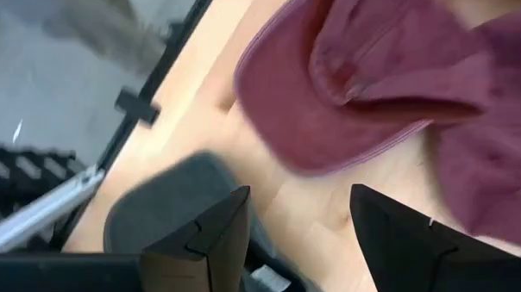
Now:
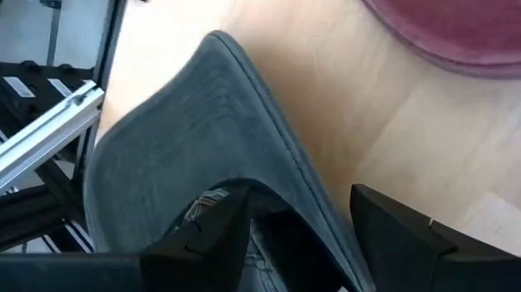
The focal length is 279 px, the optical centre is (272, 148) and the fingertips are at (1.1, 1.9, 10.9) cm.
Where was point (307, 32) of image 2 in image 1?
[243, 150]
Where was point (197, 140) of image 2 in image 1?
[185, 201]
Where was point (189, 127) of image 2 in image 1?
[180, 195]
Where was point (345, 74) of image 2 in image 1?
[260, 170]
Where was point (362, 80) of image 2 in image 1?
[266, 172]
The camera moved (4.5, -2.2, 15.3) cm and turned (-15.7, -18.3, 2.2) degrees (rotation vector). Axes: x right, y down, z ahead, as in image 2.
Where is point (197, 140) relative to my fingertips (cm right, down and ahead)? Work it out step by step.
Same point in image 1: (185, 201)
Lens distortion: small
With the camera's turn undone = (185, 201) rotated by (15.7, 18.3, -2.2) degrees = (278, 124)
Parallax in x = 278 - 197 = 81 px
Pixels from centre = 278 - 272 = 6 px
Depth = (focal length * move right - pixels from centre * move ahead) / parallax = (279 * 4.5 - 6 * 15.3) / 81 = (1255.5 - 91.8) / 81 = 1163.7 / 81 = 14.4 cm
Right of the camera = (x - centre x) * depth / focal length = (197 - 272) * 14.4 / 279 = -3.9 cm
Down from the camera = (y - centre y) * depth / focal length = (140 - 148) * 14.4 / 279 = -0.4 cm
From the fingertips = (right, down, depth) - fingertips = (-3.9, -0.4, 14.4) - (1.1, 1.9, 10.9) = (-5.0, -2.3, 3.5) cm
Between the fingers? no
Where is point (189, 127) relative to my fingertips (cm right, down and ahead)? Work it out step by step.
Same point in image 1: (180, 195)
Lens distortion: small
With the camera's turn undone = (180, 195) rotated by (15.7, 18.3, -2.2) degrees = (273, 119)
Parallax in x = 273 - 189 = 84 px
Pixels from centre = 273 - 272 = 1 px
Depth = (focal length * move right - pixels from centre * move ahead) / parallax = (279 * 4.5 - 1 * 15.3) / 84 = (1255.5 - 15.3) / 84 = 1240.2 / 84 = 14.8 cm
Right of the camera = (x - centre x) * depth / focal length = (189 - 272) * 14.8 / 279 = -4.4 cm
Down from the camera = (y - centre y) * depth / focal length = (127 - 148) * 14.8 / 279 = -1.1 cm
From the fingertips = (right, down, depth) - fingertips = (-4.4, -1.1, 14.8) - (1.1, 1.9, 10.9) = (-5.5, -3.0, 3.9) cm
Between the fingers? no
